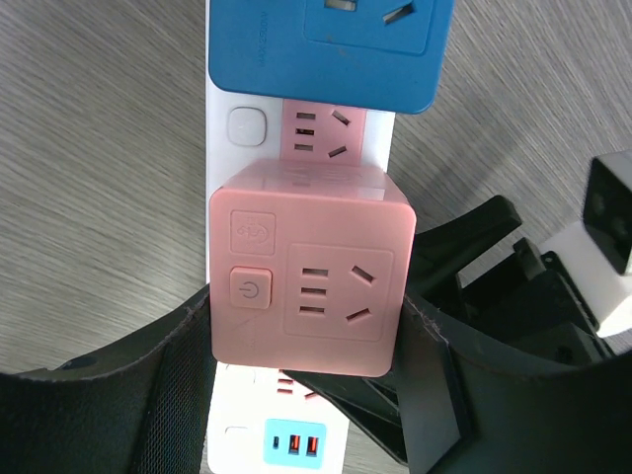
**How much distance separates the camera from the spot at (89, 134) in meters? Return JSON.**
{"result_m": 0.176}

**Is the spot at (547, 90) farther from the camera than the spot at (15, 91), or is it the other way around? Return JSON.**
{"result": "spot at (547, 90)"}

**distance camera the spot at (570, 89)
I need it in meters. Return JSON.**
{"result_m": 0.253}

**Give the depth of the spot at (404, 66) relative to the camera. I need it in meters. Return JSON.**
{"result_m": 0.107}

